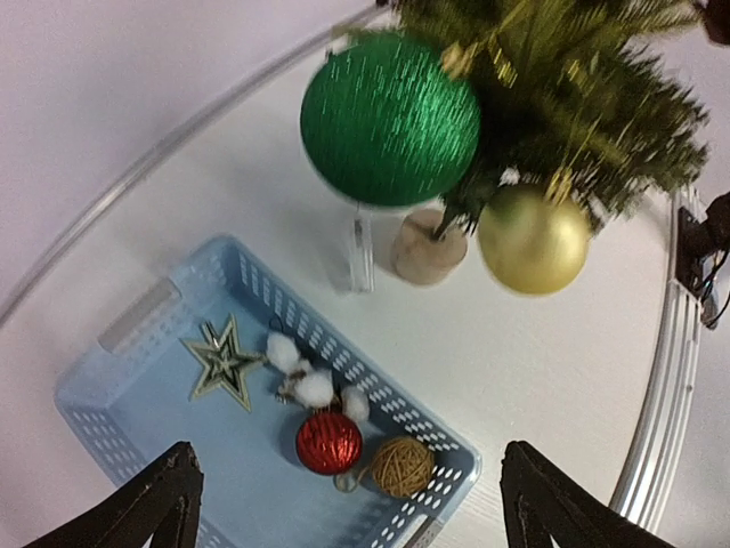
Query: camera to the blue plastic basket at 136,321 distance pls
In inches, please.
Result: 11.0 in
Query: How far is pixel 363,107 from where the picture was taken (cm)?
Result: 13.3 cm
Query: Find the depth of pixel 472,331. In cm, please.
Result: 41.3 cm
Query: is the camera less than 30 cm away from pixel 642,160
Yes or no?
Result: yes
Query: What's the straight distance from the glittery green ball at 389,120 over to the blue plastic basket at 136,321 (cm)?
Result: 25.8 cm
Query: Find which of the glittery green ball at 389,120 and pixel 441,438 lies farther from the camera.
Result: pixel 441,438
